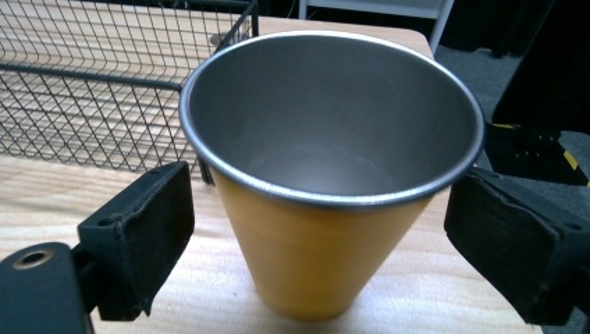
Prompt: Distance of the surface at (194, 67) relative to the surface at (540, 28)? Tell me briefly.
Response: The estimated distance from the surface at (194, 67) to the surface at (540, 28) is 110.3 centimetres.

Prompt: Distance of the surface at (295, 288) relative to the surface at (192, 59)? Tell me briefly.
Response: The estimated distance from the surface at (295, 288) to the surface at (192, 59) is 30.7 centimetres.

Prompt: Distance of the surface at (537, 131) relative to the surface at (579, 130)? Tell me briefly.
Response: The estimated distance from the surface at (537, 131) to the surface at (579, 130) is 29.3 centimetres.

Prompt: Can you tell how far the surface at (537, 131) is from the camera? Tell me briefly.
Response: The surface at (537, 131) is at a depth of 112.3 centimetres.

